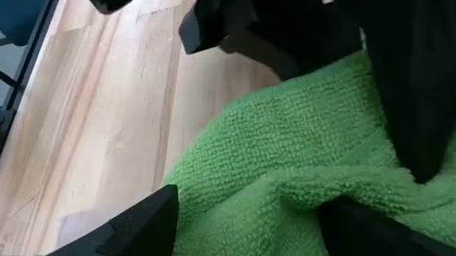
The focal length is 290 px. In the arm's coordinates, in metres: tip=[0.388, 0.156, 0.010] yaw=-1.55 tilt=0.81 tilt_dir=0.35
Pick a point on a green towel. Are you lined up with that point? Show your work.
Green towel: at (267, 165)
Where the gripper would land if lowered straight down: (250, 198)
Gap right in the image ≈ 0.007 m
Gap up in the image ≈ 0.012 m
Image right, in the arm's axes = (cos(yaw), sin(yaw)) = (cos(-1.55), sin(-1.55)) = (0.021, -1.000)
Image up, in the arm's axes = (-sin(yaw), cos(yaw)) = (1.000, 0.021)
Move = gap right × image right + gap up × image up = 0.007 × (0.021, -1.000) + 0.012 × (1.000, 0.021) = (0.012, -0.007) m
New position = tip + move = (0.388, 0.156) + (0.012, -0.007) = (0.400, 0.149) m
Distance to move = √(0.012² + (-0.007)²) = 0.014 m
Lined up (within 0.02 m)? 0.014 < 0.02, so yes
